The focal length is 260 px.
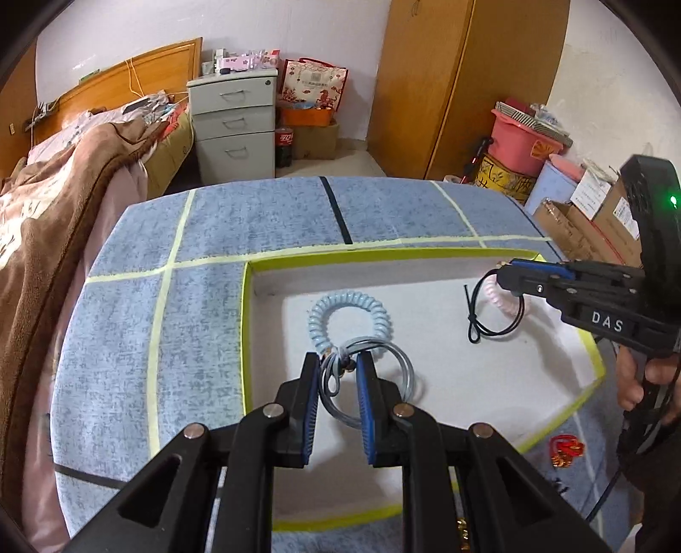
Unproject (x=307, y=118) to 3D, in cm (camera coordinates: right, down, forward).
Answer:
(-16.1, -95.4, 119.9)

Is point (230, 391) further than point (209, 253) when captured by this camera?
No

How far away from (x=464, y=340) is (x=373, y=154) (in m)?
1.625

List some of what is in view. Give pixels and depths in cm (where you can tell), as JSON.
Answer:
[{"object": "grey-blue cord", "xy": [408, 367]}, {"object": "mottled blue tablecloth", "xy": [255, 221], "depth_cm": 23.2}, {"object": "white tray", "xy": [489, 383], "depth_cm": 15.5}, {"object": "light blue coil hair tie", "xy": [349, 312]}]

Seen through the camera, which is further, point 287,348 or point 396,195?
point 396,195

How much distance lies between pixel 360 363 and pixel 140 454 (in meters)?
0.142

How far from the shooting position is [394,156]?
4.011 feet

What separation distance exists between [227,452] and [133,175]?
30.81 inches

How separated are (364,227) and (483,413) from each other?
18.8 cm

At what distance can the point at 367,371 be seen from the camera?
0.331 feet

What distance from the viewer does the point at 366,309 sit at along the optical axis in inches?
7.11

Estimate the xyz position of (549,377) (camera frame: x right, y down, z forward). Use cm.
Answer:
(18.2, 7.2, 16.0)

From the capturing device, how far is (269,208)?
0.246 meters

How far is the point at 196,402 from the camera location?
12.8cm

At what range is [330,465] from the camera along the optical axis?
0.386 ft

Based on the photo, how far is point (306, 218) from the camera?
9.49 inches

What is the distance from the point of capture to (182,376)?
136 millimetres

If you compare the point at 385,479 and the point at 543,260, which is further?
the point at 543,260
